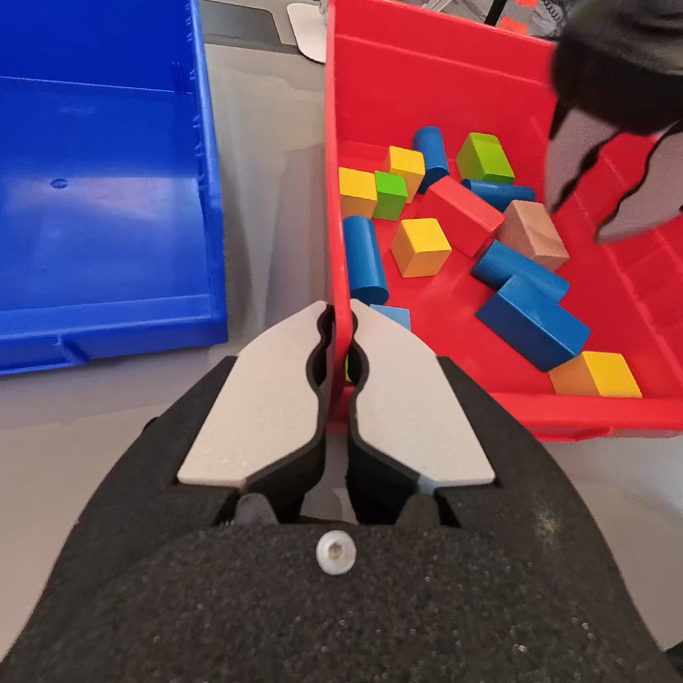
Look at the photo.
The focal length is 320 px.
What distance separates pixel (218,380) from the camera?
Around 9 cm
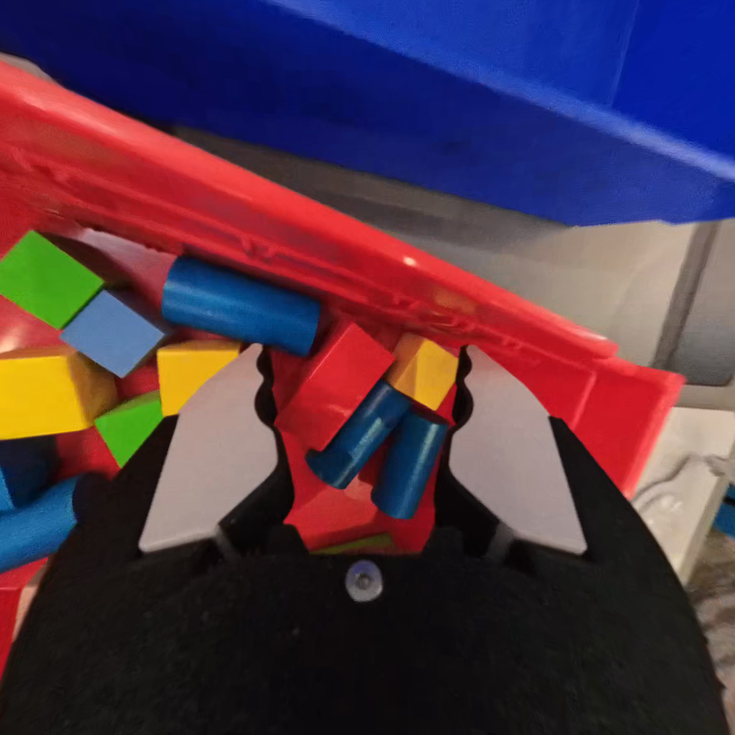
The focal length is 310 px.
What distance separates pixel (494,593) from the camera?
Around 5 cm
